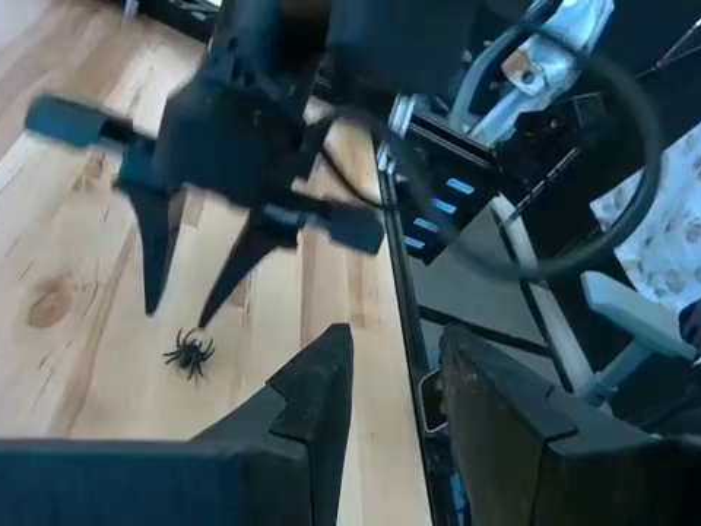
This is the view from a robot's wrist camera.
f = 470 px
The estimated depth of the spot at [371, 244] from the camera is 25.8 centimeters.
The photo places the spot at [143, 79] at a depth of 45.7 centimeters.
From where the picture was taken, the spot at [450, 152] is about 68.9 centimeters away.
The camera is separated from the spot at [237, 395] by 29.3 centimeters.
